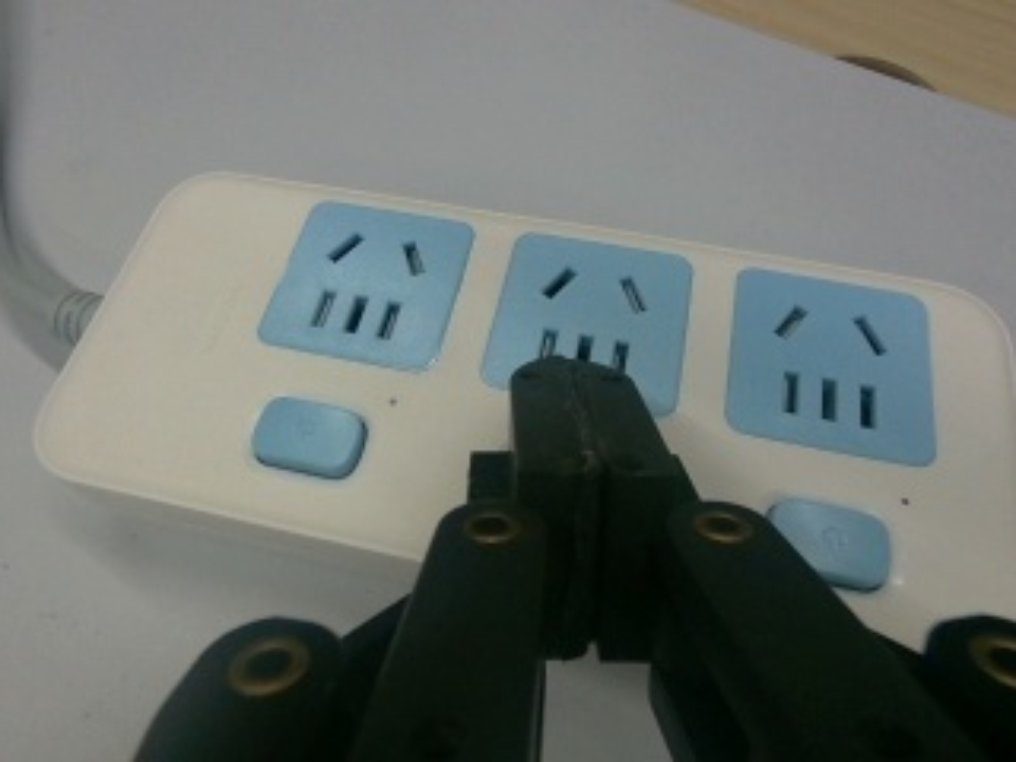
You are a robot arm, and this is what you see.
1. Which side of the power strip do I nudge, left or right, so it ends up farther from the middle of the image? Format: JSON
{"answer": "right"}
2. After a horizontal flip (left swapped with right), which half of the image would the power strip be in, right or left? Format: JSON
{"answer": "right"}
